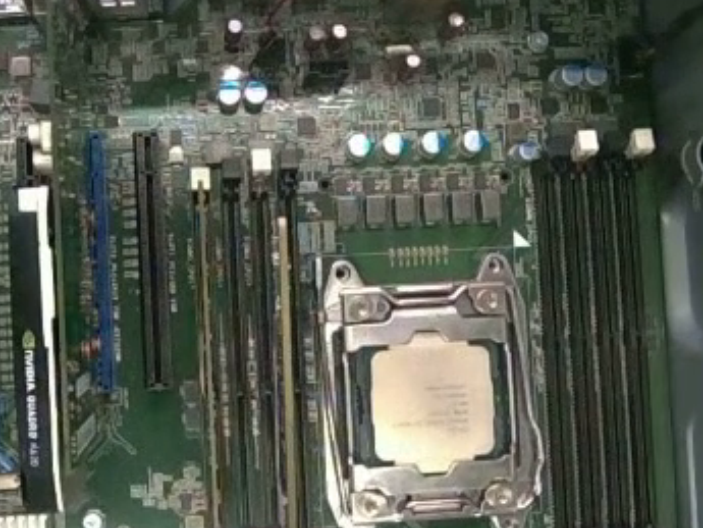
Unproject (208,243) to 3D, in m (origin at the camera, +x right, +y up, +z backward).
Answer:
(-0.051, 0.007, -0.282)

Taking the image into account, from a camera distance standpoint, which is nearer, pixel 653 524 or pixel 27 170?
pixel 27 170

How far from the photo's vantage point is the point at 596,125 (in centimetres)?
30.9

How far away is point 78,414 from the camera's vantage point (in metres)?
0.220

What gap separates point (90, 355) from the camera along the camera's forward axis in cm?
24.2

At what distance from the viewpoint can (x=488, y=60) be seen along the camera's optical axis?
0.304 m

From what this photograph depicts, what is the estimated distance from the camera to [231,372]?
0.928 ft

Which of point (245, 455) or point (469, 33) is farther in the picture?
point (469, 33)

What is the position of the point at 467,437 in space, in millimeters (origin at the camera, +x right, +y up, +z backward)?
(40, -61, -292)

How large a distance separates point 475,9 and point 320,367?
0.144m

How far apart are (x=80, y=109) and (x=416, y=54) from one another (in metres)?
0.125

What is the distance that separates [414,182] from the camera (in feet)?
0.975

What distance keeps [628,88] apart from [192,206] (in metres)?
0.168

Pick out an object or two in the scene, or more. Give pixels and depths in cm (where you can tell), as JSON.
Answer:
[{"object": "socket", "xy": [433, 398], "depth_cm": 29.0}, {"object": "ram", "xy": [286, 370]}]

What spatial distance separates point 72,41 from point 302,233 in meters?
0.103

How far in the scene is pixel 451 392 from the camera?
0.291m

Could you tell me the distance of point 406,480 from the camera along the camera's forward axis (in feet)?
0.947
